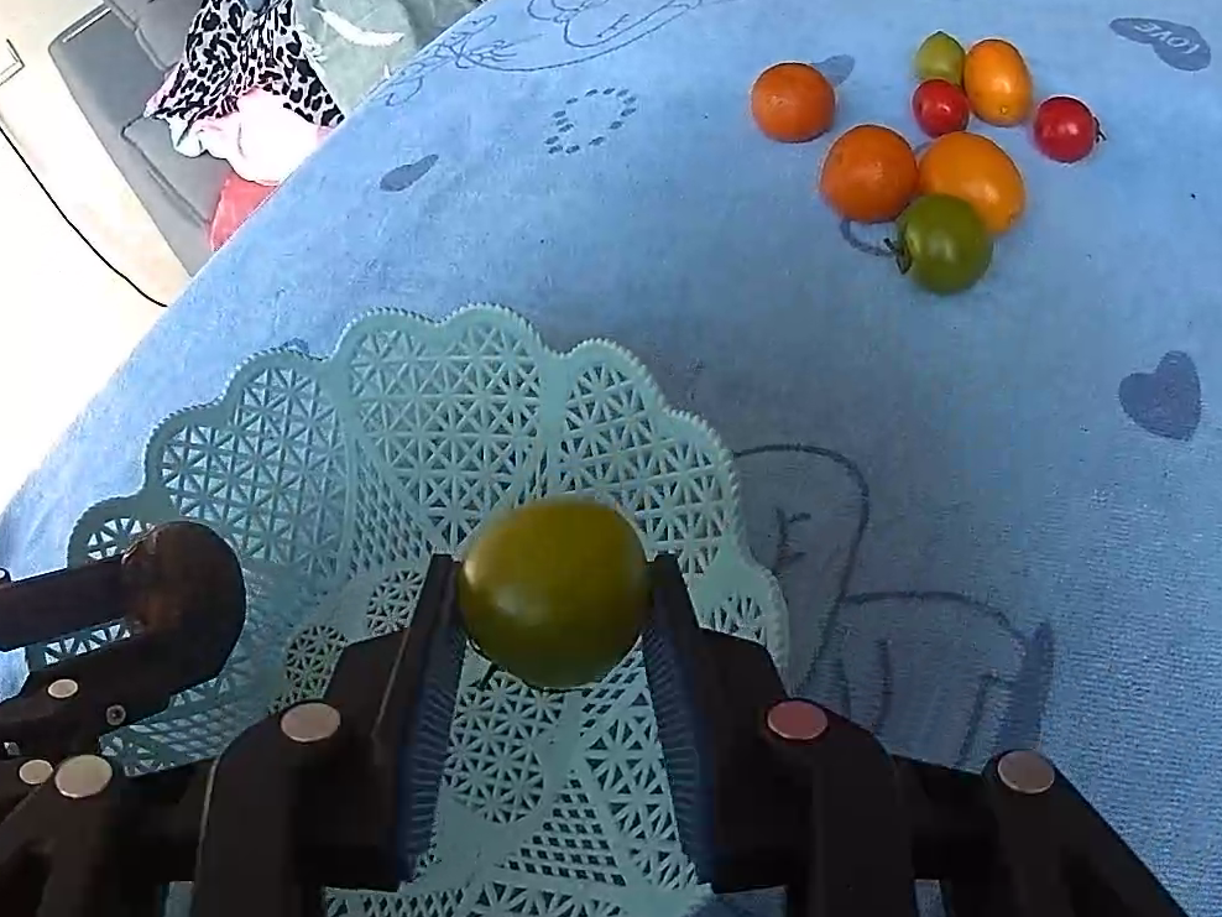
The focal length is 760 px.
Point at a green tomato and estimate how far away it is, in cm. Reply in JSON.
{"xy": [553, 590], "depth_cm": 10.7}
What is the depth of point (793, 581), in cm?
19.6
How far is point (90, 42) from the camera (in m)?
1.411
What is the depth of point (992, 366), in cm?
21.5
